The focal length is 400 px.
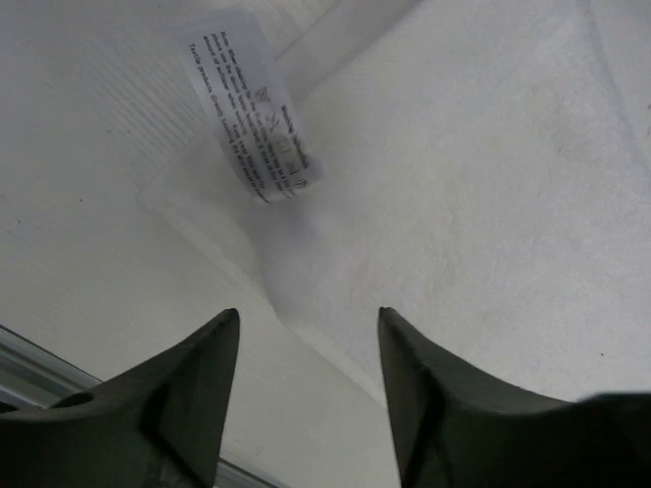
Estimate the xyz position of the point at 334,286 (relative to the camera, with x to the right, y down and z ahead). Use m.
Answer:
(0.001, 0.022, 0.221)

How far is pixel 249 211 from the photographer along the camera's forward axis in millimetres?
195

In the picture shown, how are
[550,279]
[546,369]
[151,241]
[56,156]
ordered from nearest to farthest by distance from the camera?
[56,156] → [151,241] → [550,279] → [546,369]

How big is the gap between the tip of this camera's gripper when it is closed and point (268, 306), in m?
0.078

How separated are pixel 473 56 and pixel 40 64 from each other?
0.601 feet

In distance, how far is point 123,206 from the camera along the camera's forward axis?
0.186 m

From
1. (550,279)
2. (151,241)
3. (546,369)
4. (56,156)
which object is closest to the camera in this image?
(56,156)

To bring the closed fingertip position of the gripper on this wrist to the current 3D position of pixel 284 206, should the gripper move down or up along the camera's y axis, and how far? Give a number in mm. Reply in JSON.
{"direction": "up", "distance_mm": 44}

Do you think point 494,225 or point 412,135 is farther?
point 494,225

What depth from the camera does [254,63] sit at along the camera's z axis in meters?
0.168

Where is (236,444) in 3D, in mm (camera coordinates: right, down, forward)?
(-64, 133, 264)

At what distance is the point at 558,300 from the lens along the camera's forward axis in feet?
0.817

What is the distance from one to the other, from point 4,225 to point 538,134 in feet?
0.860

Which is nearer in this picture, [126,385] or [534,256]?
[126,385]

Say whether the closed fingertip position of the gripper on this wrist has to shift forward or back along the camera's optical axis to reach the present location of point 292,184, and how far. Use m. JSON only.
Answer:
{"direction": "forward", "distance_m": 0.044}

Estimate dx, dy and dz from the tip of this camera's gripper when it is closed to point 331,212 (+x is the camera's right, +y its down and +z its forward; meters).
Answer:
(0.008, -0.042, 0.054)

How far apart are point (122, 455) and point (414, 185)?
170 millimetres

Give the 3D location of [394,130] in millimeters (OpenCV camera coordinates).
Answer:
(29, -55, 188)

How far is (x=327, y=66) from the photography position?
172mm

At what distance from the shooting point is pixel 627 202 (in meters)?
0.225

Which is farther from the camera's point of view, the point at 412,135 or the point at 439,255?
the point at 439,255

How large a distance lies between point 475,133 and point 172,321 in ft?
0.613

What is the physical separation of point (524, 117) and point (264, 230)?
5.54 inches

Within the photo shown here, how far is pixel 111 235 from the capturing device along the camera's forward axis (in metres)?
0.191

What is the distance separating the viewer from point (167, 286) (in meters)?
0.206

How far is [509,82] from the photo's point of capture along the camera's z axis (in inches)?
7.33

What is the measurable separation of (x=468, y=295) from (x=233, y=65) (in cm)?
17.7
